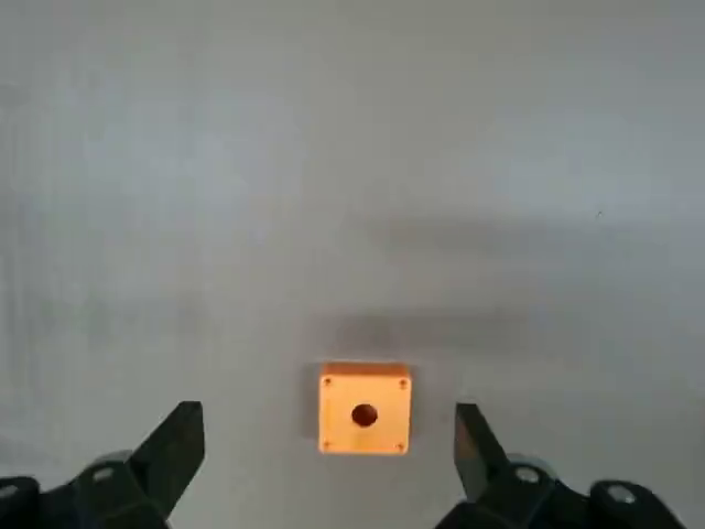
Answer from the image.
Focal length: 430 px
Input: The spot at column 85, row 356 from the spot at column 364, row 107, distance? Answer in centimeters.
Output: ~33.1 cm.
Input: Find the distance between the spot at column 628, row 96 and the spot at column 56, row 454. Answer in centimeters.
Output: ~60.4 cm.
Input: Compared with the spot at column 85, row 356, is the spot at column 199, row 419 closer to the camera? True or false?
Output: True.
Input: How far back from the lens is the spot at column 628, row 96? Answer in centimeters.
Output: ~35.8 cm.
